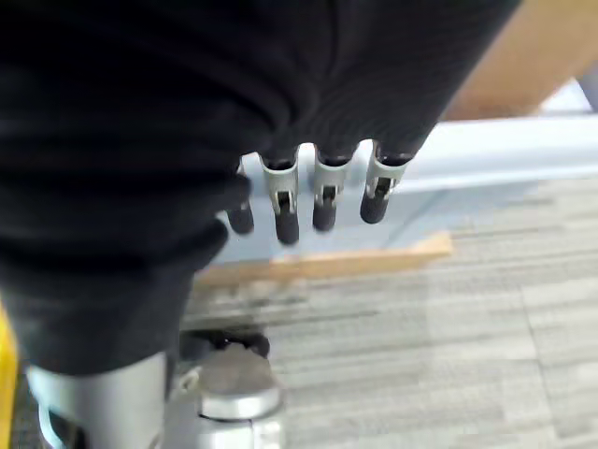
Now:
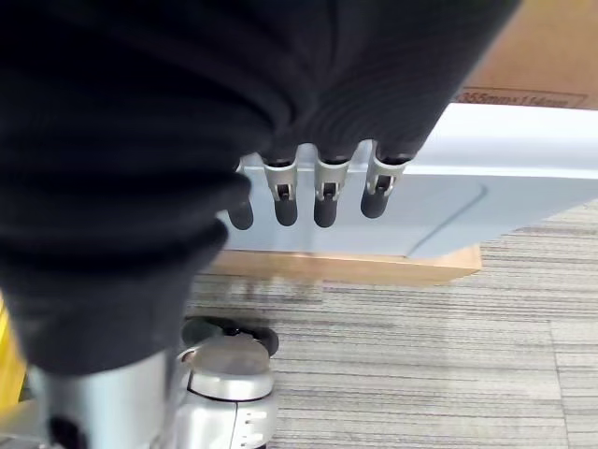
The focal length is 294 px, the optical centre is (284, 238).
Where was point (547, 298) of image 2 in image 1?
[514, 266]
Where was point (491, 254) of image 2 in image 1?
[459, 233]
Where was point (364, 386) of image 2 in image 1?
[357, 373]
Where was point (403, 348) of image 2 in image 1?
[389, 332]
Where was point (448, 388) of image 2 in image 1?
[433, 362]
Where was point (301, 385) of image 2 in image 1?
[298, 382]
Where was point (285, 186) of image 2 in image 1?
moved
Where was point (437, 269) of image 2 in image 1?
[411, 256]
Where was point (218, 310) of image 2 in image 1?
[207, 321]
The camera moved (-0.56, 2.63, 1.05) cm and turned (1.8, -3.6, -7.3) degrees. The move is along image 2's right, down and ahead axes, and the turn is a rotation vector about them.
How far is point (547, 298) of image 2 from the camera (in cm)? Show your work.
In image 1: (514, 266)
Lens distortion: small
Corrected for the turn = (514, 266) rotated by (-1.8, 3.6, 7.3) degrees = (540, 309)
Parallax in y = 309 − 298 = 11 px
Pixels from centre = 309 − 238 = 71 px
Depth = (focal length × move down − pixels from centre × move ahead) / parallax = (294 × 2.63 − 71 × 1.05) / 11 = (773.22 − 74.55) / 11 = 698.67 / 11 = 63.5 cm
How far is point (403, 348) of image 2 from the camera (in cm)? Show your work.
In image 1: (389, 332)
Lens distortion: small
Corrected for the turn = (389, 332) rotated by (-1.8, 3.6, 7.3) degrees = (398, 359)
Parallax in y = 359 − 348 = 11 px
Pixels from centre = 359 − 238 = 121 px
Depth = (focal length × move down − pixels from centre × move ahead) / parallax = (294 × 2.63 − 121 × 1.05) / 11 = (773.22 − 127.05) / 11 = 646.17 / 11 = 58.7 cm
